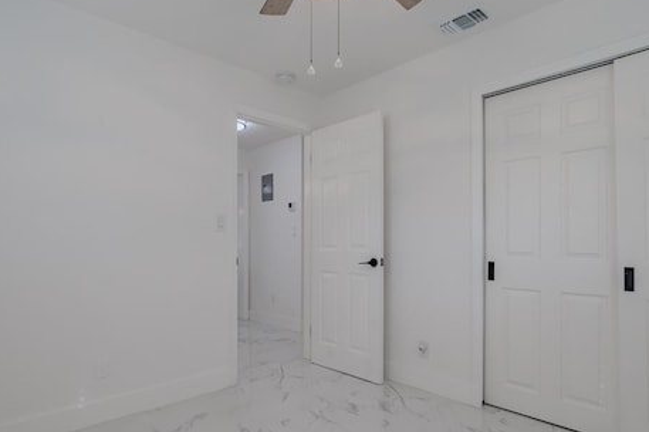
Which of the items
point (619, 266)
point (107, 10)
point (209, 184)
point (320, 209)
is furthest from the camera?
point (320, 209)

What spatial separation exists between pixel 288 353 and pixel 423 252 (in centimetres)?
177

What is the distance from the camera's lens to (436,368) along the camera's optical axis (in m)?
2.72

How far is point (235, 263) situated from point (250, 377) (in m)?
0.94

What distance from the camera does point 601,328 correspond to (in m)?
2.09

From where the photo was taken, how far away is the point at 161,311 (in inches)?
105

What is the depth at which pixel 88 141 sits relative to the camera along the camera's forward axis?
96.4 inches

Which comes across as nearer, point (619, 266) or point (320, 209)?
point (619, 266)

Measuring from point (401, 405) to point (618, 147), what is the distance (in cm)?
201

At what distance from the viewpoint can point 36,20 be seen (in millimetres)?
2310

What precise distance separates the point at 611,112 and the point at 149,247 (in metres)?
2.94

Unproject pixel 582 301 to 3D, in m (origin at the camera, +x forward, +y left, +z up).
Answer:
(2.17, -1.50, -0.50)

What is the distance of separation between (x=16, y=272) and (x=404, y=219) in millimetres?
2472

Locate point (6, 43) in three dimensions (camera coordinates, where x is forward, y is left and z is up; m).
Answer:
(2.22, 1.72, 0.93)

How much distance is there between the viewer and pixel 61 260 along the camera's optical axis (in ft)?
7.55

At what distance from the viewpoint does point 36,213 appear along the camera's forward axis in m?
2.24

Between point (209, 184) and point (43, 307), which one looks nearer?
point (43, 307)

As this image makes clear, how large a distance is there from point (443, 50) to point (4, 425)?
3.54 meters

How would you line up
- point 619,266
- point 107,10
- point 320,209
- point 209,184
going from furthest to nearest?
point 320,209 → point 209,184 → point 107,10 → point 619,266

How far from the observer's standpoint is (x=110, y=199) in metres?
2.51

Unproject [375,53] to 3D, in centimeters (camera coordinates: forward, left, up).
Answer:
(292, -38, 119)

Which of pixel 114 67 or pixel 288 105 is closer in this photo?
pixel 114 67

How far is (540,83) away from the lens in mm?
2434
